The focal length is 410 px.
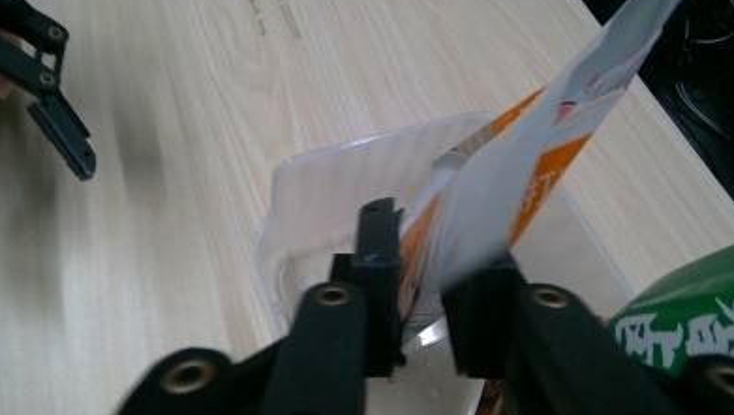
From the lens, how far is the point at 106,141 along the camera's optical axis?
25.8 centimetres

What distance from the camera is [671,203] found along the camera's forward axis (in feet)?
1.091

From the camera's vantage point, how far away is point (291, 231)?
0.751 ft

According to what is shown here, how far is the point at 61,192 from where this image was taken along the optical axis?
24.0 cm

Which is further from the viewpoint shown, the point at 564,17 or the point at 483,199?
the point at 564,17

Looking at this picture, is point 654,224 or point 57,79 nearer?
point 57,79

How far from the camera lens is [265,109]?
0.953 feet

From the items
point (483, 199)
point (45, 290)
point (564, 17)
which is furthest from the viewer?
point (564, 17)

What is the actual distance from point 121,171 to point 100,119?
4.2 centimetres

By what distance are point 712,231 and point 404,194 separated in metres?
0.277

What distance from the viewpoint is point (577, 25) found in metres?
0.409

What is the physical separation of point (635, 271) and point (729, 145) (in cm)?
138.1

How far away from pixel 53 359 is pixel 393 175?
0.636 feet

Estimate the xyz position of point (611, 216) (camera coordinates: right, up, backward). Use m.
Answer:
(0.191, -0.007, -0.314)

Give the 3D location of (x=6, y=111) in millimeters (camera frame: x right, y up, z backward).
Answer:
(-221, 59, -253)

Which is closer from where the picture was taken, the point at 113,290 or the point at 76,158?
the point at 76,158

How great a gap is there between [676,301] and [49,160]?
12.51 inches

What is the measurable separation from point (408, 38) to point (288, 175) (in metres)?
0.225

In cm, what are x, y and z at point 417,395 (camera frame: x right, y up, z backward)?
(2.9, -10.6, -23.0)

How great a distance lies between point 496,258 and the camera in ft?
0.263

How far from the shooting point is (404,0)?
0.370 meters

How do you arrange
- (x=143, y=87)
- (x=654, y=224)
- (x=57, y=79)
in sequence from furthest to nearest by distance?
(x=654, y=224) → (x=143, y=87) → (x=57, y=79)

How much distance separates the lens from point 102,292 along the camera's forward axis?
22.2 centimetres
